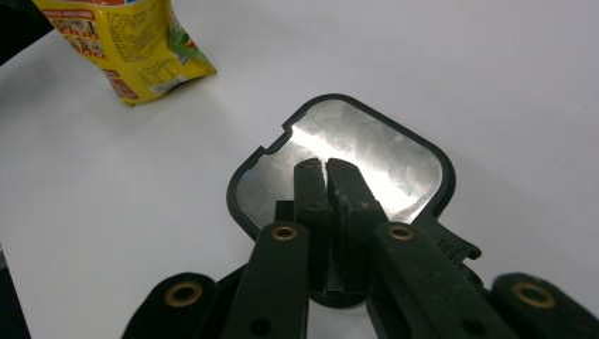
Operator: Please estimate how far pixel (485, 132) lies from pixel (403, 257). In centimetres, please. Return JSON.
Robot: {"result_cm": 18.0}
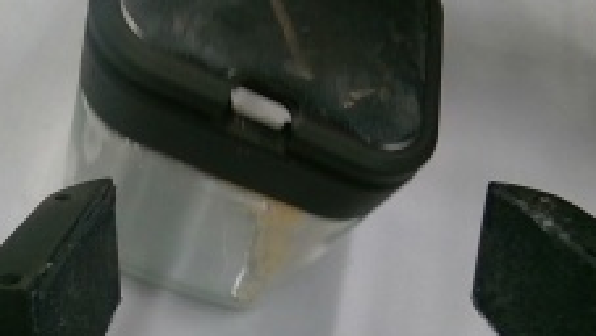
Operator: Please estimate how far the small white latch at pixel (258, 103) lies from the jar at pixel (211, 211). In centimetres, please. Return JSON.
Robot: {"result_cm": 3.3}
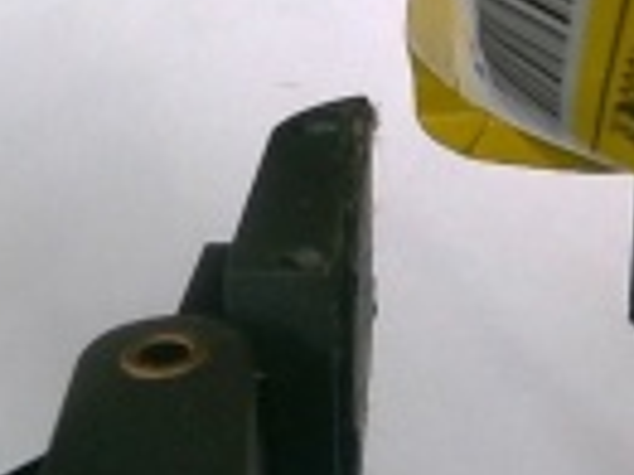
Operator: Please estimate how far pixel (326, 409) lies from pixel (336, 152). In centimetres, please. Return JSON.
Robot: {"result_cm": 2.5}
